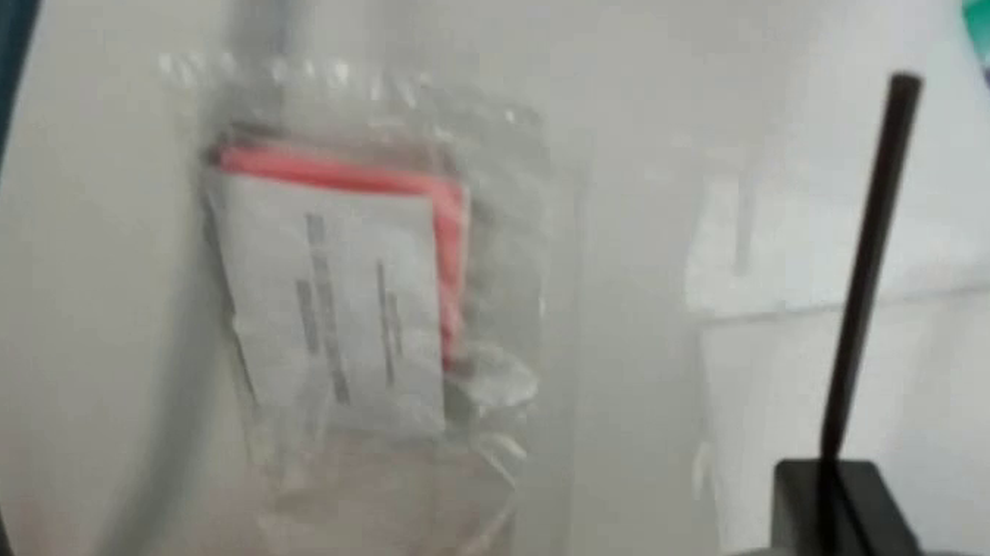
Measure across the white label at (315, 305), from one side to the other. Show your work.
Actual size ≈ 4.2 cm
Edges: (233, 305), (439, 305)
Apparent size = 439 − 233 = 206 px
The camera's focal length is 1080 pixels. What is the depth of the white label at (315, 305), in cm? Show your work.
Distance from the camera = focal length × actual size ÷ apparent size = 1080 × 4.2 ÷ 206 = 22.0 cm
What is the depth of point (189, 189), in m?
0.201
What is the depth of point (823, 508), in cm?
14.9
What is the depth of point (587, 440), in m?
0.248
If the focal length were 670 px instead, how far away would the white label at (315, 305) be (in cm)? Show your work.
Distance from the camera = focal length × actual size ÷ apparent size = 670 × 4.2 ÷ 206 = 13.7 cm
